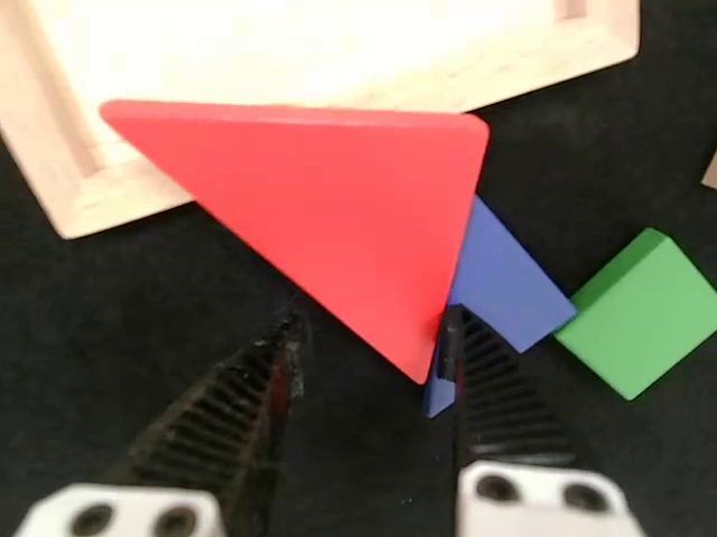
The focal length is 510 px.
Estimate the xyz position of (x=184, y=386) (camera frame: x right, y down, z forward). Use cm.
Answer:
(-4.3, 3.2, 13.1)

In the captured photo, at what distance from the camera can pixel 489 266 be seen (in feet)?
0.392

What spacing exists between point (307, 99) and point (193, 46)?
0.024m

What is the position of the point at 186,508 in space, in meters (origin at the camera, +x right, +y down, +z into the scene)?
(-0.024, 0.036, 0.074)

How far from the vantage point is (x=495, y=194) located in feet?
0.404

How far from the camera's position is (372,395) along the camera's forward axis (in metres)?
0.142

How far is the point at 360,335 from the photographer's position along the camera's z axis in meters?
0.121

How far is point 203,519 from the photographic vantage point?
7.2 cm

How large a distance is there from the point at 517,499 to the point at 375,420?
73mm

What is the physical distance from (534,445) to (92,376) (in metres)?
0.103

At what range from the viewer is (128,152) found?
4.11 inches

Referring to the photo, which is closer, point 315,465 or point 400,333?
point 400,333

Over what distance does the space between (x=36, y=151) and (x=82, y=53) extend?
2.1cm

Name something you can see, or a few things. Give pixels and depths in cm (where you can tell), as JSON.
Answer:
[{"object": "red triangle", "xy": [331, 212]}, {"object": "tray", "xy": [49, 169], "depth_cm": 10.0}]

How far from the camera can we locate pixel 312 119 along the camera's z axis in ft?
0.289

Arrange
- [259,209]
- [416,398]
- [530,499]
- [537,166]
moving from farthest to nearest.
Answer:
[416,398] → [537,166] → [259,209] → [530,499]

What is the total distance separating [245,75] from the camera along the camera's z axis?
0.336 ft

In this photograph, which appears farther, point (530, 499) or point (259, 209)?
point (259, 209)
